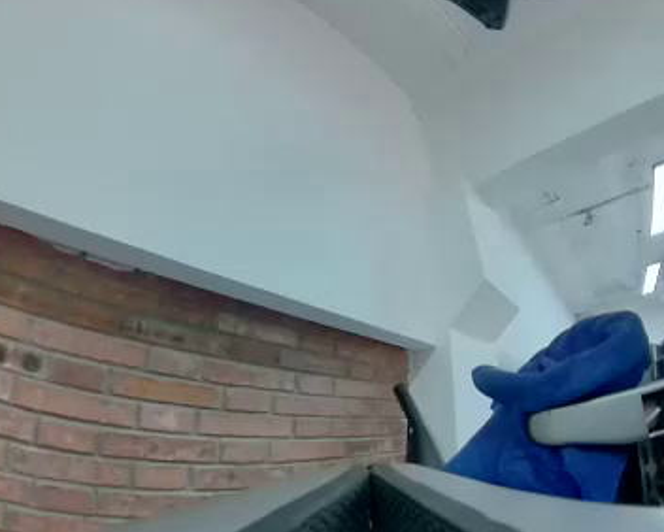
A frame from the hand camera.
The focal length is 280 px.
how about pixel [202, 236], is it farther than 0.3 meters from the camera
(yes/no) Yes.
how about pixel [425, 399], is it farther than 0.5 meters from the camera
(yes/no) Yes.
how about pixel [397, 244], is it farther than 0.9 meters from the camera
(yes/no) Yes.
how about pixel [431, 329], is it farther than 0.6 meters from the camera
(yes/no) Yes.
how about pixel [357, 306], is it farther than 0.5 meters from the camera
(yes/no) Yes.
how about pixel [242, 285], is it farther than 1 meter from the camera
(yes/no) No.
